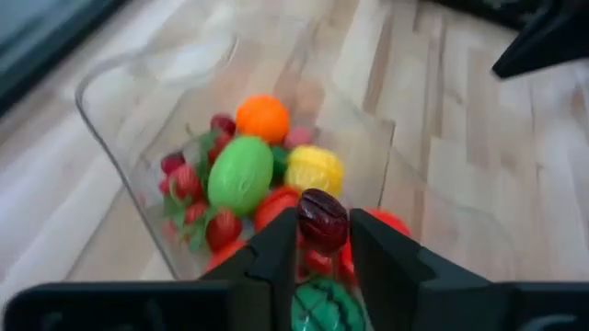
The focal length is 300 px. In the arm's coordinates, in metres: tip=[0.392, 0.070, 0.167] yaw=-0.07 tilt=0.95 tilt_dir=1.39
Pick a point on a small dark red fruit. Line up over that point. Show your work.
Small dark red fruit: pixel (321, 219)
Where the gripper would land: (324, 220)
Error right in the picture ≈ -0.001 m
Error up in the picture ≈ 0.001 m
Picture right, in the arm's axes = (cos(yaw), sin(yaw)) = (cos(-0.07), sin(-0.07)) = (0.998, -0.070)
Picture up, in the arm's axes = (-sin(yaw), cos(yaw)) = (0.070, 0.998)
Move = error right × picture right + error up × picture up = -0.001 × (0.998, -0.070) + 0.001 × (0.070, 0.998) = (-0.001, 0.001) m
Goal = tip + move = (0.392, 0.070) + (-0.001, 0.001) = (0.391, 0.071) m
Length of the move = √((-0.001)² + 0.001²) = 0.001 m
Already lined up (within 0.02 m)? 0.001 < 0.02, so yes
